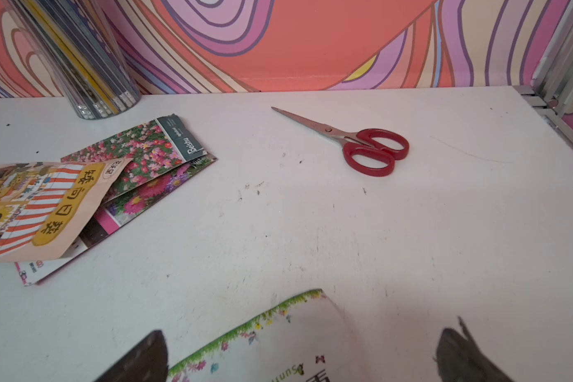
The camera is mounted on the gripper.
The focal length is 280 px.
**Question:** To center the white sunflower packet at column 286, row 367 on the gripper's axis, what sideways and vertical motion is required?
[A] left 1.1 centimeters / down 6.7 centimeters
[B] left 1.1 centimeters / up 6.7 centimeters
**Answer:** [A] left 1.1 centimeters / down 6.7 centimeters

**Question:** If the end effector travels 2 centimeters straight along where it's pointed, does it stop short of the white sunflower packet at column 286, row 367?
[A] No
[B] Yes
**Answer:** [B] Yes

